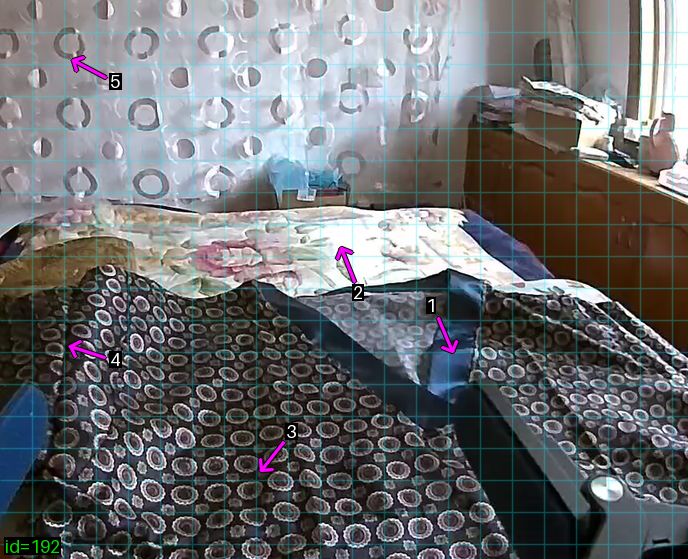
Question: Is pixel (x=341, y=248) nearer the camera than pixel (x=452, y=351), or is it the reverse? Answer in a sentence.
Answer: Between pixel (x=341, y=248) and pixel (x=452, y=351), the one that comes first in depth is pixel (x=452, y=351).

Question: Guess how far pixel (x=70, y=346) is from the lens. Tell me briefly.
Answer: The scene depth at pixel (x=70, y=346) is 26.8 cm.

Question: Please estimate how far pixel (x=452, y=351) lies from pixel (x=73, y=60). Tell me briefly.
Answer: Pixel (x=452, y=351) and pixel (x=73, y=60) sit about 194.7 cm from each other.

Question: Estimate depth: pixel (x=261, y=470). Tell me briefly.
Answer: Along the camera's viewing axis, pixel (x=261, y=470) is 27.5 cm out.

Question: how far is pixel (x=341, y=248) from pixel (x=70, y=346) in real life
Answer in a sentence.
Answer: In the real scene, pixel (x=70, y=346) and pixel (x=341, y=248) are separated by 104.0 cm, point to point.

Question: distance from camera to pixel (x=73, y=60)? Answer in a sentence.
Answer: The estimated depth of pixel (x=73, y=60) from the camera is 163.8 cm.

